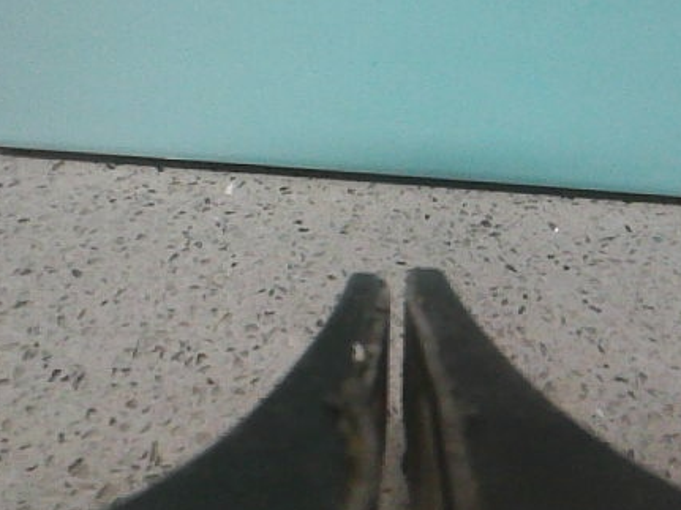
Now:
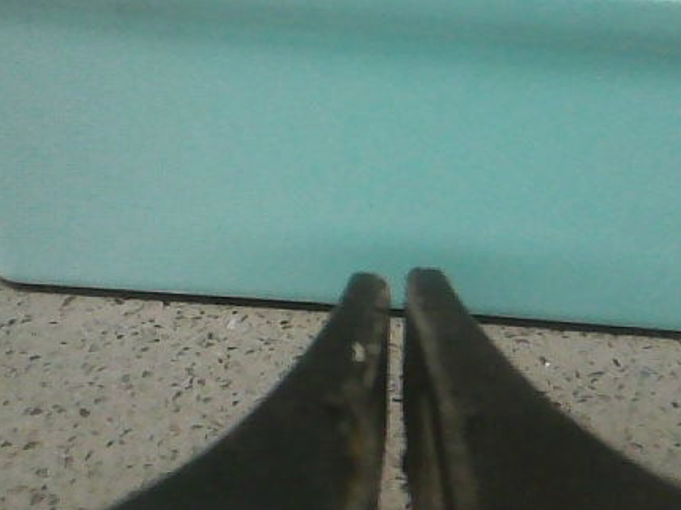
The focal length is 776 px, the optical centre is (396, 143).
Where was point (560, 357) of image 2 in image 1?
[570, 223]
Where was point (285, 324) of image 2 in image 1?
[284, 190]
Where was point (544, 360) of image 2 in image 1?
[553, 226]
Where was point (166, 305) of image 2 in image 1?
[160, 171]
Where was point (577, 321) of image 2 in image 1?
[588, 188]
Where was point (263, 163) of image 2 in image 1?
[256, 15]
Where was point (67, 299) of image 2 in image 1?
[55, 164]
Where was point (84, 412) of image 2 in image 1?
[78, 274]
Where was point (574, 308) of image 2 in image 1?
[586, 174]
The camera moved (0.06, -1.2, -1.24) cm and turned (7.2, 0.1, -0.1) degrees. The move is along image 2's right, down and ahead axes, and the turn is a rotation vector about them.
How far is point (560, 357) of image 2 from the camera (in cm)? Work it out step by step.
Match in image 1: (570, 223)
Lens distortion: small
With the camera's turn undone = (570, 223) rotated by (-7.2, -0.1, 0.1) degrees = (572, 324)
Shift in y = 324 - 357 = -33 px
Pixels from centre = 324 - 143 = 181 px
Depth = (focal length * move down - pixels from centre * move ahead) / shift = (776 * (-1.2) - 181 * (-1.24)) / (-33) = (-931.2 - (-224.44)) / (-33) = -706.76 / (-33) = 21.4 cm
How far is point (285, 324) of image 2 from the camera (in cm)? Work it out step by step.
Match in image 1: (284, 190)
Lens distortion: small
With the camera's turn undone = (284, 190) rotated by (-7.2, -0.1, 0.1) degrees = (281, 289)
Shift in y = 289 - 324 = -35 px
Pixels from centre = 289 - 143 = 146 px
Depth = (focal length * move down - pixels from centre * move ahead) / shift = (776 * (-1.2) - 146 * (-1.24)) / (-35) = (-931.2 - (-181.04)) / (-35) = -750.16 / (-35) = 21.4 cm
